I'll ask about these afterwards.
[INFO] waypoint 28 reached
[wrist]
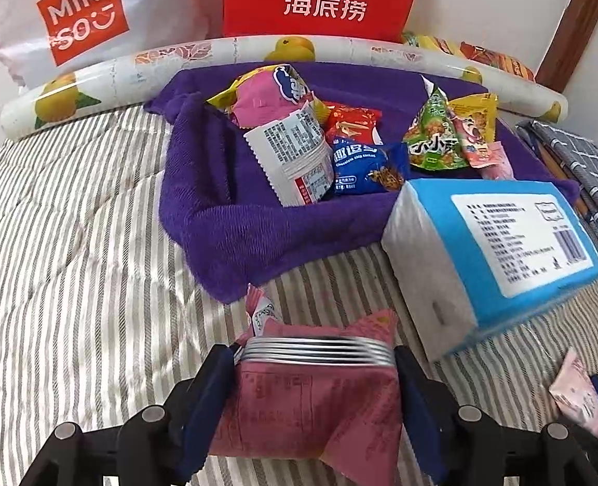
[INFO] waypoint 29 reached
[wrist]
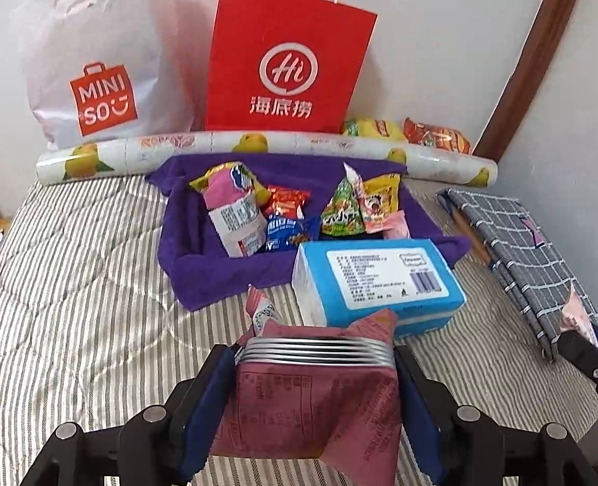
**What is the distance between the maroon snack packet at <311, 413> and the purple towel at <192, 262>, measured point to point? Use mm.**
about 209 millimetres

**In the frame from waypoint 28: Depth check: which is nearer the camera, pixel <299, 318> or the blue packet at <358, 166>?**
pixel <299, 318>

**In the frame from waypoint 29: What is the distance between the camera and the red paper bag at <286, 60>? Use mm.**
about 408 millimetres

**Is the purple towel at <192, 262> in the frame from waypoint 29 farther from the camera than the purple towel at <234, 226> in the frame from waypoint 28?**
yes

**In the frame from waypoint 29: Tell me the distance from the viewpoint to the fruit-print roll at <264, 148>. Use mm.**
about 445 millimetres

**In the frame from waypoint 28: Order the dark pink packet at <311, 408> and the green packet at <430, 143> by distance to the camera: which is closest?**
the dark pink packet

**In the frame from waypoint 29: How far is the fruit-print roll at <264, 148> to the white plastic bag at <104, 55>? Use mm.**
about 270 millimetres

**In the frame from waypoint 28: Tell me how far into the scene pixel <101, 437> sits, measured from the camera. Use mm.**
about 63 millimetres

